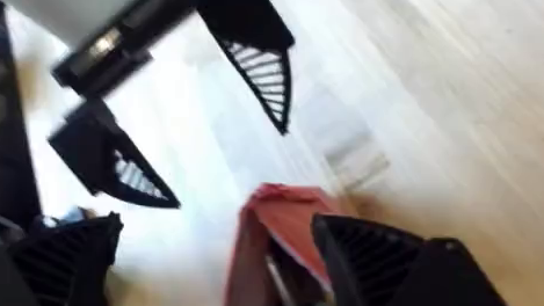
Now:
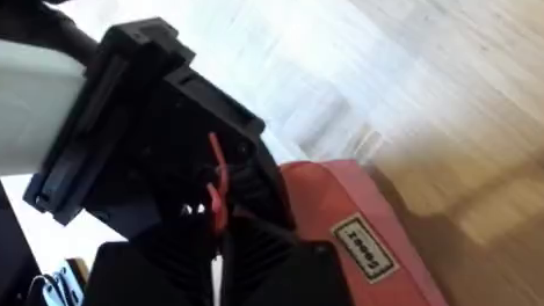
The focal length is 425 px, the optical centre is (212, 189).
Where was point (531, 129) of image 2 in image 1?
[494, 182]
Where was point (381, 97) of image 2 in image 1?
[396, 138]
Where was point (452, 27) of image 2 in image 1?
[458, 104]
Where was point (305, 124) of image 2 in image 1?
[333, 143]
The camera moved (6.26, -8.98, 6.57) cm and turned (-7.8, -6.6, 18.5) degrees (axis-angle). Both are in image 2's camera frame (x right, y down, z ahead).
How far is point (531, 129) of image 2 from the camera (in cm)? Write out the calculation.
In image 1: (494, 182)
Lens distortion: small
Corrected for the turn = (494, 182) rotated by (7.8, 6.6, -18.5) degrees = (550, 12)
Parallax in y = 12 − 129 = -117 px
Pixels from centre = 12 − 189 = -177 px
Depth = (focal length × move down − pixels from centre × move ahead) ÷ parallax = (425 × (-8.98) − (-177) × 6.57) ÷ (-117) = (-3816.5 − (-1162.89)) ÷ (-117) = -2653.61 ÷ (-117) = 22.7 cm
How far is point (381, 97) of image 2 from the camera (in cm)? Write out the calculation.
In image 1: (396, 138)
Lens distortion: small
Corrected for the turn = (396, 138) rotated by (7.8, 6.6, -18.5) degrees = (426, 4)
Parallax in y = 4 − 97 = -93 px
Pixels from centre = 4 − 189 = -185 px
Depth = (focal length × move down − pixels from centre × move ahead) ÷ parallax = (425 × (-8.98) − (-185) × 6.57) ÷ (-93) = (-3816.5 − (-1215.45)) ÷ (-93) = -2601.05 ÷ (-93) = 28.0 cm
